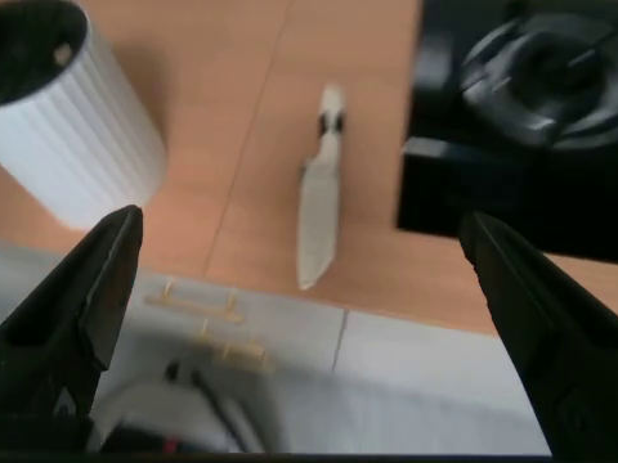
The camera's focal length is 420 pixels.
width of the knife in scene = 4cm
